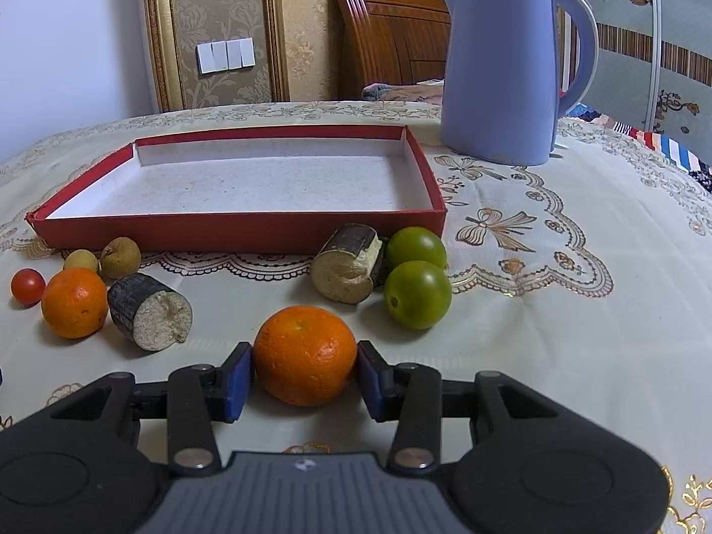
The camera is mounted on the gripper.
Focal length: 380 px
The tall blue kettle is how far from the camera in millimeters? Number only.
350
Estimate how far from the lens the shallow red box is. [millimeters] Number only.
336
Tell me how wide the green fruit located at column 416, row 288 is. [millimeters] Number only.
34
How far into the scene is the green fruit located at column 416, row 288, counting from the camera in millimeters? Number only.
173
If you stretched a string from the green fruit located at column 416, row 288 straight to the tall blue kettle located at column 503, row 102, how long would it be in millimeters? Number only.
309
